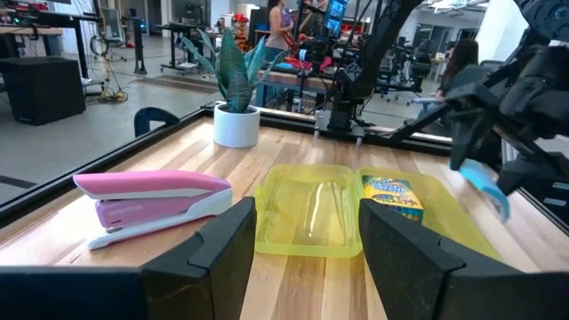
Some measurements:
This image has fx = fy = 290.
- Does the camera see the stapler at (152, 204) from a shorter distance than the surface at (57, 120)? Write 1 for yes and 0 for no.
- 1
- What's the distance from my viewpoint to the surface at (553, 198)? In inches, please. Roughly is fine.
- It's about 26 inches away.
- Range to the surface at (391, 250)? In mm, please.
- 81 millimetres or so.
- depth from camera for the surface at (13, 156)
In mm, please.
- It's roughly 2076 millimetres from the lens.
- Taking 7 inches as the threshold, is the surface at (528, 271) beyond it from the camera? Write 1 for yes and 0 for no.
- 1
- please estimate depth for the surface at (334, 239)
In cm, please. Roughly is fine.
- I'd say 37 centimetres.
